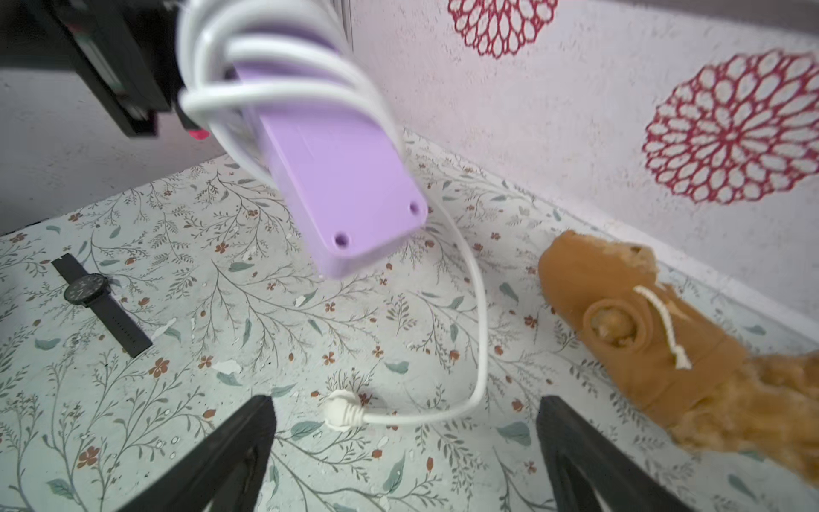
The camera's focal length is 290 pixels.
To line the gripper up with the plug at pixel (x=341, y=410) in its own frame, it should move 7 cm left and 17 cm down.
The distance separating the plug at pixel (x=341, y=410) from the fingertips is 23 cm.
